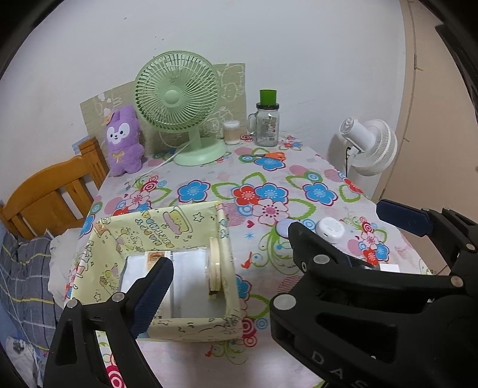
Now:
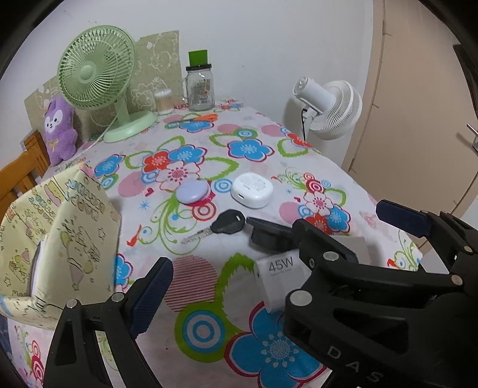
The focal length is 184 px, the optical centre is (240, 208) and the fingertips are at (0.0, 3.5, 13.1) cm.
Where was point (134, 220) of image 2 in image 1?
[244, 247]
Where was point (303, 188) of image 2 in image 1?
[360, 229]
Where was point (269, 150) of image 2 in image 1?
[334, 195]
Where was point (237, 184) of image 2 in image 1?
[323, 226]
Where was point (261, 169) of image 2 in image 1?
[332, 213]
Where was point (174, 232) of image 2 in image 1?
[281, 258]
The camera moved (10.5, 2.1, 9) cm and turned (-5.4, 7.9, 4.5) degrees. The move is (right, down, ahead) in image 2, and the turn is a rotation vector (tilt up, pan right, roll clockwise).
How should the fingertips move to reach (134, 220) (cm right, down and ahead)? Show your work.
In image 1: (244, 247)
Lens distortion: too large to triangulate
Depth ≈ 21.0 cm
Right of the camera ≈ -13.7 cm
Down from the camera ≈ 1.5 cm
From the fingertips = (right, down, depth) − fingertips = (-13.7, 1.5, 21.0) − (0.0, 3.5, 13.1) = (-13.7, -2.0, 7.9) cm
Between the fingers? no
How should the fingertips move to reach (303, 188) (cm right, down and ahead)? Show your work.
In image 1: (360, 229)
Lens distortion: too large to triangulate
Depth ≈ 24.7 cm
Right of the camera ≈ 8.8 cm
Down from the camera ≈ -2.9 cm
From the fingertips = (right, down, depth) − fingertips = (8.8, -2.9, 24.7) − (0.0, 3.5, 13.1) = (8.8, -6.4, 11.6) cm
Between the fingers? no
